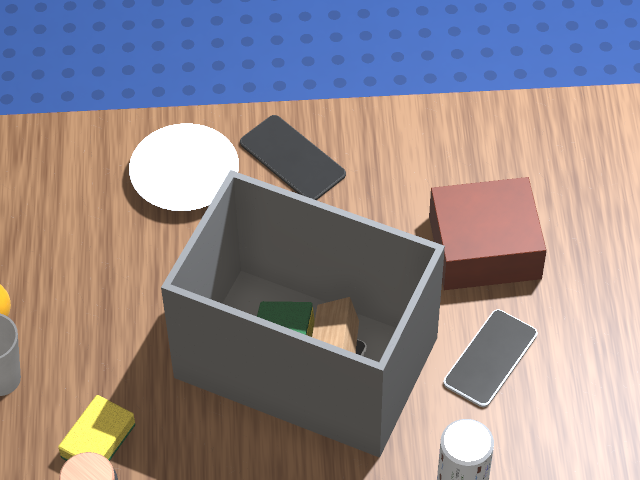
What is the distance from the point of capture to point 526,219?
8.285 ft

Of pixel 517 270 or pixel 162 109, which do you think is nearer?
pixel 517 270

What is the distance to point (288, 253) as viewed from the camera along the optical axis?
2.475 meters

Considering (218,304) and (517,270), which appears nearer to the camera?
(218,304)

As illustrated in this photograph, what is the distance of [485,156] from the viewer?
2679mm

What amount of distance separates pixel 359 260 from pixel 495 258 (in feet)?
0.668

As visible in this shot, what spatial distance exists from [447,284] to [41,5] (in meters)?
1.514

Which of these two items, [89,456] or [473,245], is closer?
[89,456]

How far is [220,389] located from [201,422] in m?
0.050

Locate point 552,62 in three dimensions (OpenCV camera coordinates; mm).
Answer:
(460, -351, 3640)

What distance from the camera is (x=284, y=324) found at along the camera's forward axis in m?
2.452

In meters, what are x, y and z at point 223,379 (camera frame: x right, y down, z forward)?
(-0.126, 0.183, 2.411)

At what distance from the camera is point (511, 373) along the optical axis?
246.8cm

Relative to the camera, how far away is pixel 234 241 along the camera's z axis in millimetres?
2487

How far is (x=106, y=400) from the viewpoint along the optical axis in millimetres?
2414

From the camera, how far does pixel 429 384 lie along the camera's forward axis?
8.068ft

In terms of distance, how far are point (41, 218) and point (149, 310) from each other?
0.226 meters
